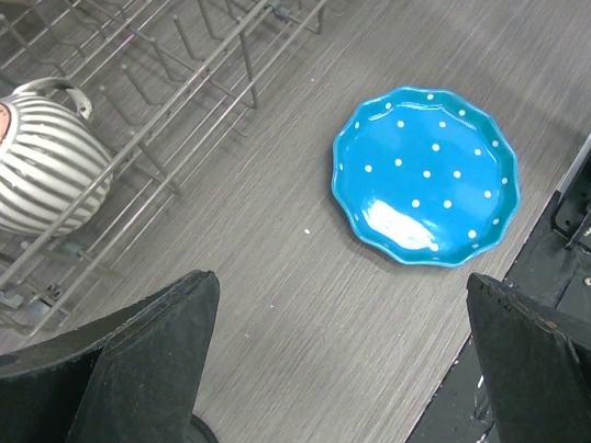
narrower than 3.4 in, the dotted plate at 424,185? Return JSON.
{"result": false}
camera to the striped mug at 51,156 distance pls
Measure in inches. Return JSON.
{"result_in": 11.3}
